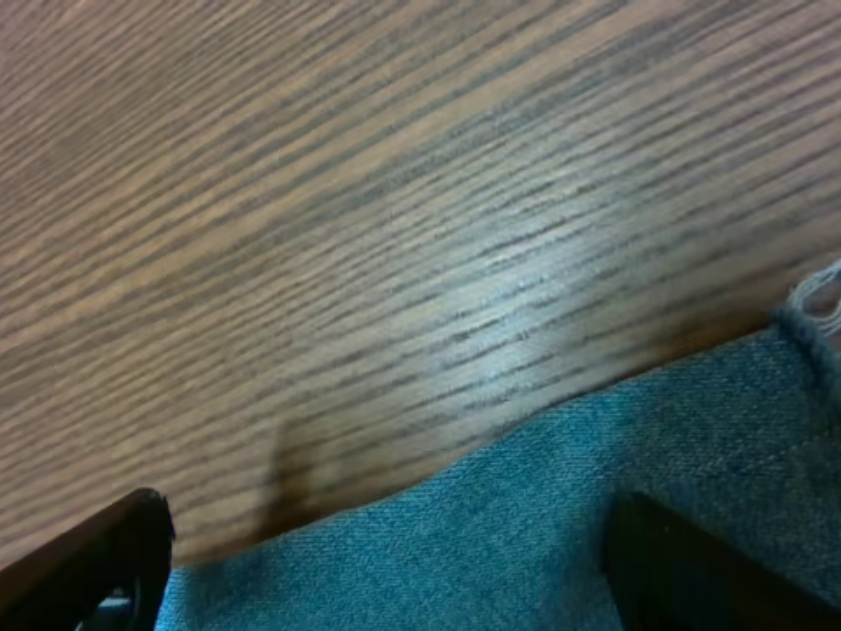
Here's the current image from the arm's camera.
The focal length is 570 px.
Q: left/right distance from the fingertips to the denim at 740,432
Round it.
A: 6 cm to the right.
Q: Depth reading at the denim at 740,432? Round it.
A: 9 cm.
